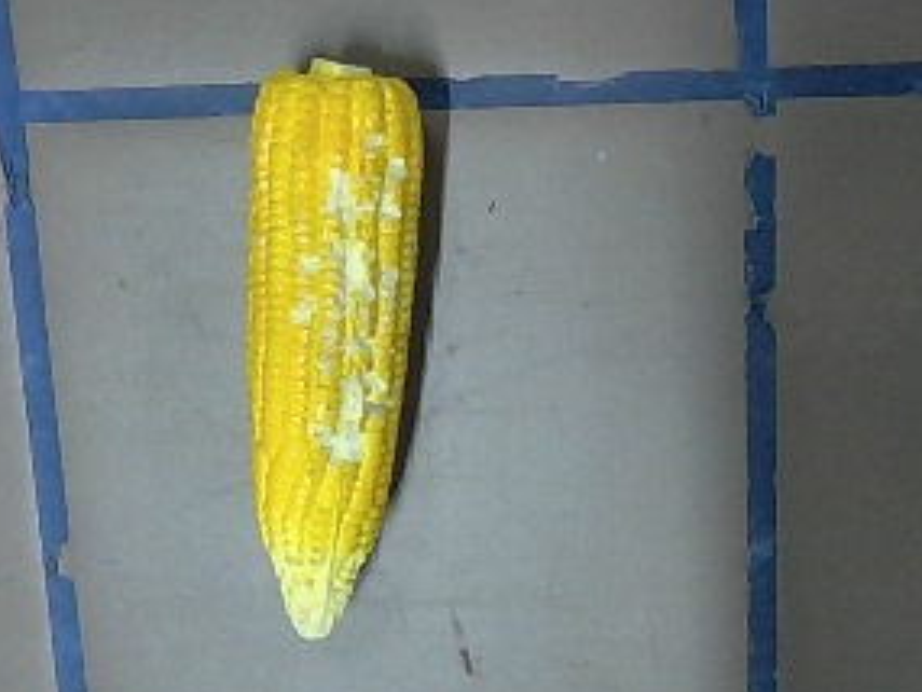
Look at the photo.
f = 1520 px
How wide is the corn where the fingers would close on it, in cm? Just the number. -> 4.5
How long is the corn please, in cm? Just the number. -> 17.4
